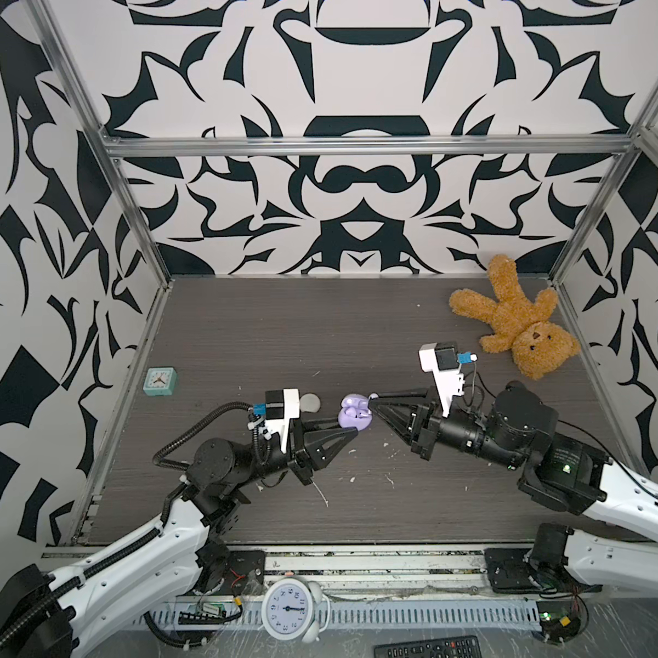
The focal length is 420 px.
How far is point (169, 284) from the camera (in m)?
1.26
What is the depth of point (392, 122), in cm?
94.0
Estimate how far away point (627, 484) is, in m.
0.47
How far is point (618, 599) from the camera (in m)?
0.73
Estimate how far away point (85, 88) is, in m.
0.86
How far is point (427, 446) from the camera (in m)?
0.54
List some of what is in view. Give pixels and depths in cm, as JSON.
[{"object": "brown teddy bear", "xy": [540, 348], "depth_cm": 98.1}, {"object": "small teal square clock", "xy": [162, 380], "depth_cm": 99.0}, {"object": "white round alarm clock", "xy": [292, 608], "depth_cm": 69.7}, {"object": "white slotted cable duct", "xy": [342, 613], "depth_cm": 72.0}, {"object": "green circuit board", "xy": [560, 620], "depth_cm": 71.6}]
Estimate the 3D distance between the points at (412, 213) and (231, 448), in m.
0.81
